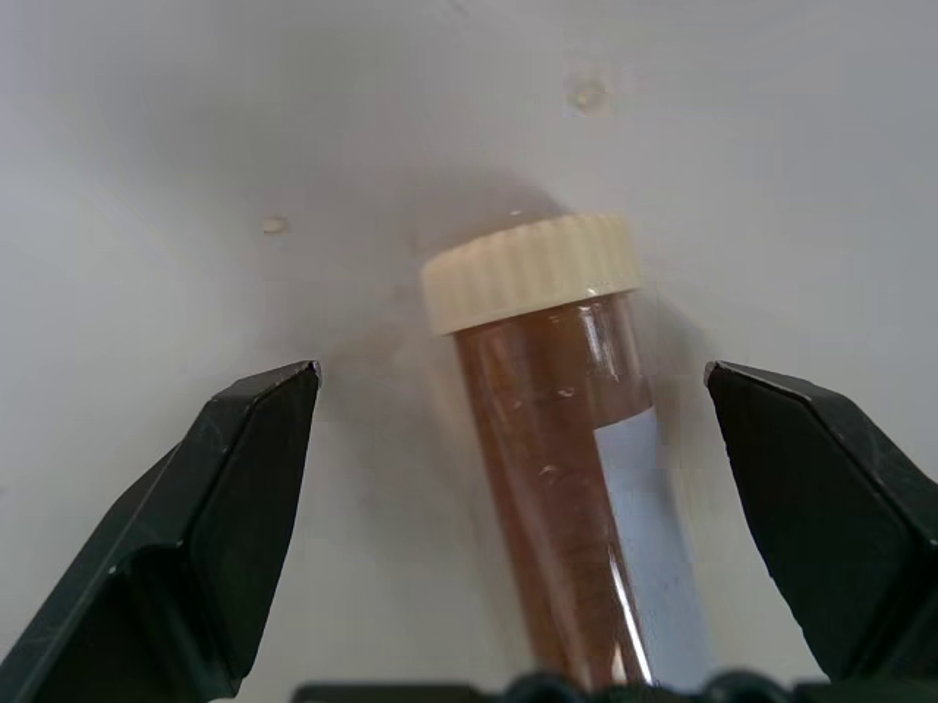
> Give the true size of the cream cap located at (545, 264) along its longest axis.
about 0.034m
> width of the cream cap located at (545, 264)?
about 0.013m
